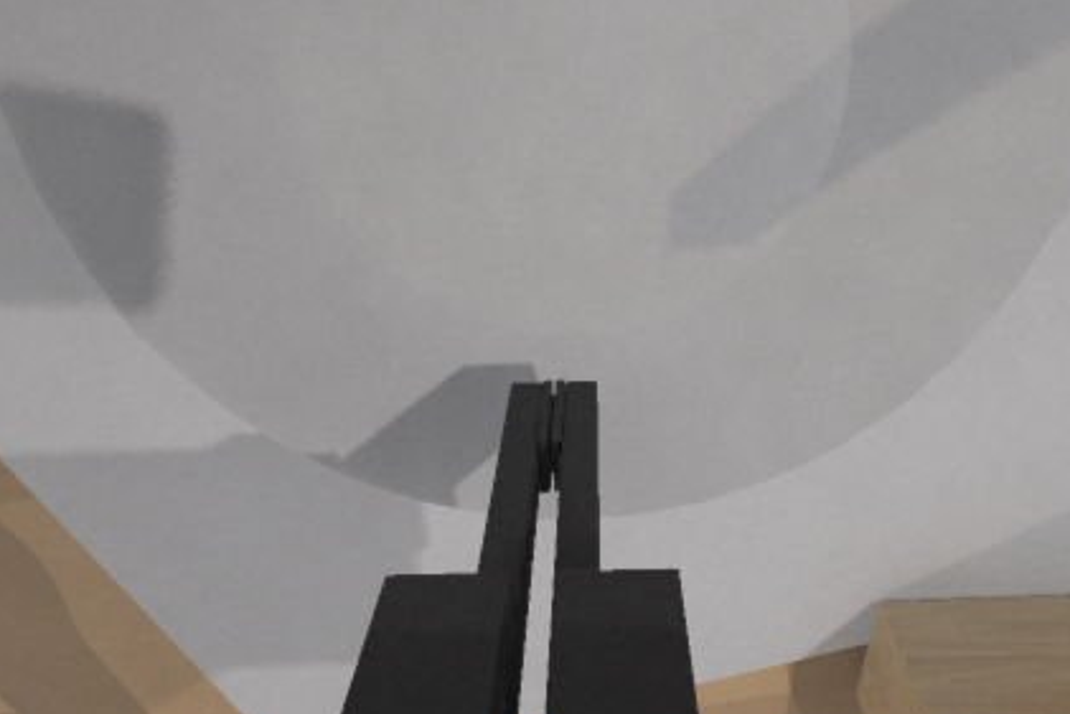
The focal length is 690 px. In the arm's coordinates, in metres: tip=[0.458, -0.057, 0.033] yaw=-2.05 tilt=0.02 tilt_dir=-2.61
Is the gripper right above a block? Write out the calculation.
Block: pixel (1043, 677)
Where the gripper would land: (558, 345)
Error right in the image ≈ 0.134 m
Error up in the image ≈ -0.104 m
Image right, in the arm's axes = (cos(yaw), sin(yaw)) = (cos(-2.05), sin(-2.05)) = (-0.461, -0.887)
Image up, in the arm's axes = (-sin(yaw), cos(yaw)) = (0.887, -0.461)
Move = error right × image right + error up × image up = 0.134 × (-0.461, -0.887) + (-0.104) × (0.887, -0.461) = (-0.154, -0.071) m
Goal = tip + move = (0.458, -0.057) + (-0.154, -0.071) = (0.304, -0.128) m
Distance to move = √((-0.154)² + (-0.071)²) = 0.170 m
Lined up (within 0.02 m)? 0.170 ≥ 0.02, so no
